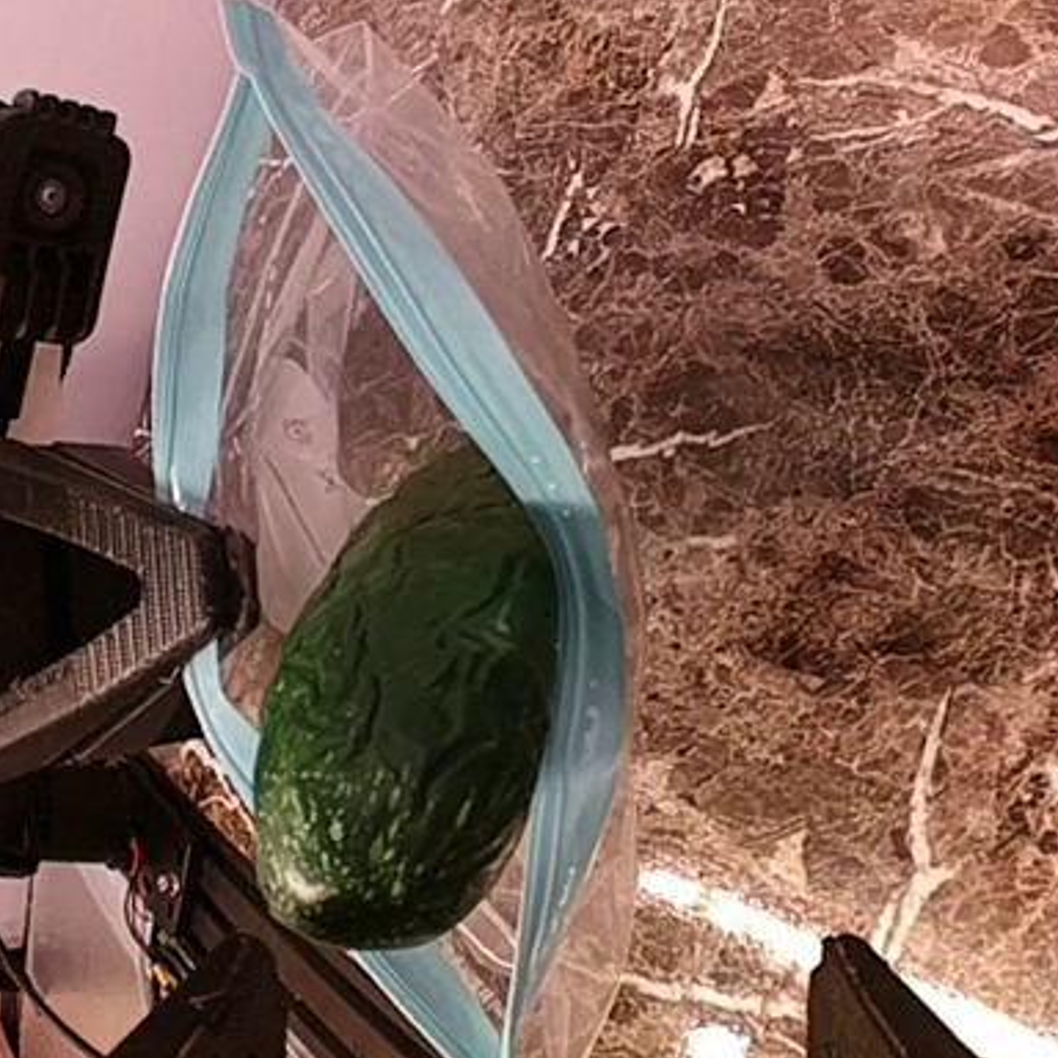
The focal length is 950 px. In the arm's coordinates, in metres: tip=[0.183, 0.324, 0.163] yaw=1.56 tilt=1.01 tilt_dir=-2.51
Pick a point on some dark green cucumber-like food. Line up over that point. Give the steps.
Dark green cucumber-like food: at (406, 712)
Where the gripper would land: (990, 857)
Offset right in the image ≈ -0.016 m
Offset up in the image ≈ 0.031 m
Image right, in the arm's axes = (cos(yaw), sin(yaw)) = (cos(1.56), sin(1.56)) = (0.011, 1.000)
Image up, in the arm's axes = (-sin(yaw), cos(yaw)) = (-1.000, 0.011)
Move = offset right · image right + offset up · image up = -0.016 · (0.011, 1.000) + 0.031 · (-1.000, 0.011) = (-0.031, -0.016) m
Goal = tip + move = (0.183, 0.324) + (-0.031, -0.016) = (0.152, 0.308) m
Distance to move = √((-0.031)² + (-0.016)²) = 0.035 m
Lined up to begin with (within 0.02 m)? 0.035 ≥ 0.02, so no
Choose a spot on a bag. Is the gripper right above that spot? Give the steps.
Bag: at (287, 422)
Where the gripper would land: (990, 857)
Offset right in the image ≈ -0.048 m
Offset up in the image ≈ 0.076 m
Image right, in the arm's axes = (cos(yaw), sin(yaw)) = (cos(1.56), sin(1.56)) = (0.011, 1.000)
Image up, in the arm's axes = (-sin(yaw), cos(yaw)) = (-1.000, 0.011)
Move = offset right · image right + offset up · image up = -0.048 · (0.011, 1.000) + 0.076 · (-1.000, 0.011) = (-0.077, -0.047) m
Goal = tip + move = (0.183, 0.324) + (-0.077, -0.047) = (0.106, 0.277) m
Distance to move = √((-0.077)² + (-0.047)²) = 0.090 m
Lined up (within 0.02 m)? 0.090 ≥ 0.02, so no
